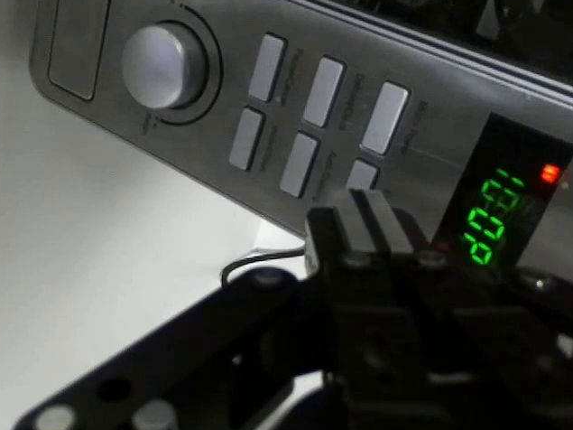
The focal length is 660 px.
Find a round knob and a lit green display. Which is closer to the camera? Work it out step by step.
Round knob: at (163, 66), depth ≈ 24.6 cm
Lit green display: at (504, 193), depth ≈ 20.1 cm
Compare the depths: 20.1 < 24.6
Closer to the camera: lit green display
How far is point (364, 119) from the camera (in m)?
0.219
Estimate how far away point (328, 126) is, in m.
0.228
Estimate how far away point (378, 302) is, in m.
0.117
